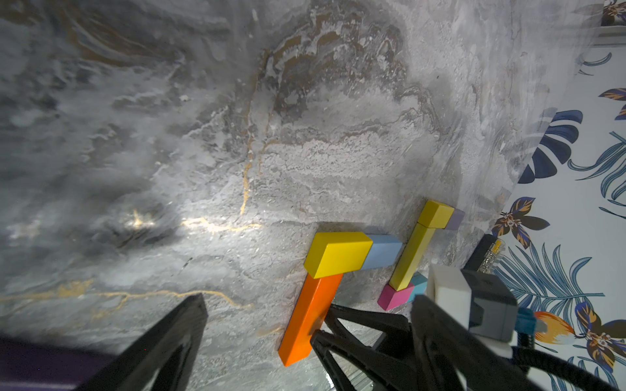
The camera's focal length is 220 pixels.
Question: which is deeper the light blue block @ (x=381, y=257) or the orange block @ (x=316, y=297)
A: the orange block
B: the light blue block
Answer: B

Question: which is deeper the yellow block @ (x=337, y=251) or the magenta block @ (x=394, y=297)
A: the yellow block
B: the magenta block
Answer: B

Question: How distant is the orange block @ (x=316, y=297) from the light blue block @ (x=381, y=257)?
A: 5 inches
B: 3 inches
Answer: B

